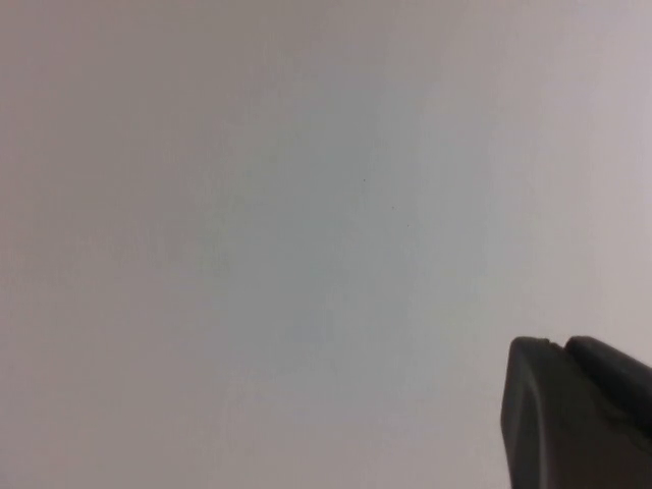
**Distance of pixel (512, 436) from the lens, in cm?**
~11.1 cm

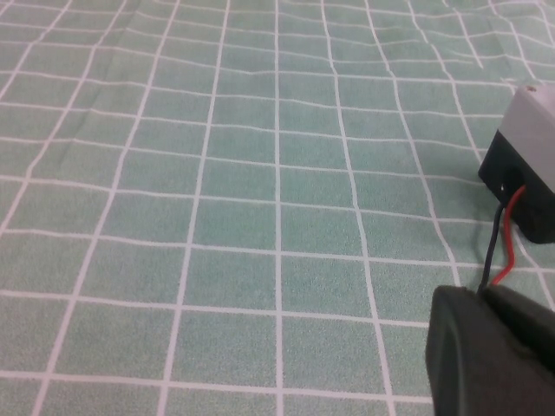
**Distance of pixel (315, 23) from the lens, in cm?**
~51.1 cm

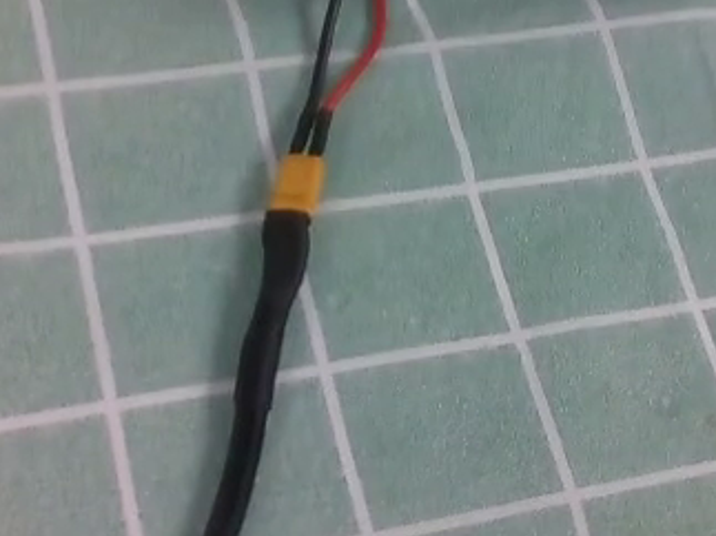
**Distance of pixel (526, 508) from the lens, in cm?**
~29.7 cm

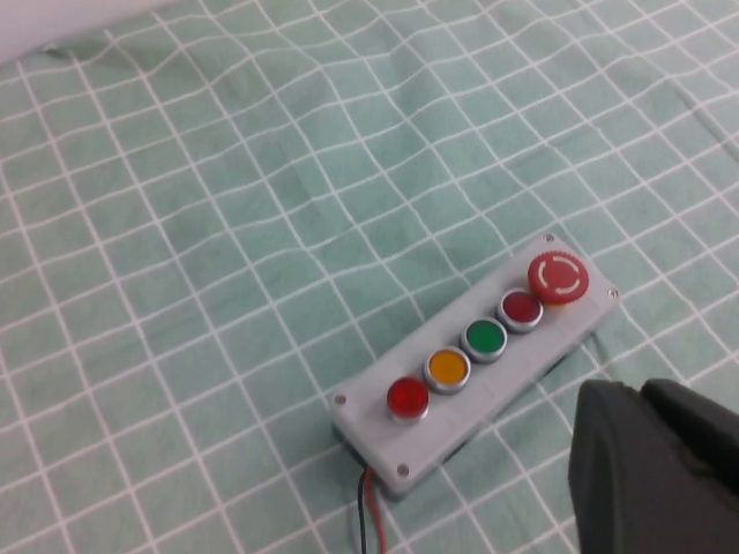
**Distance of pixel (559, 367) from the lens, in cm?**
~50.7 cm

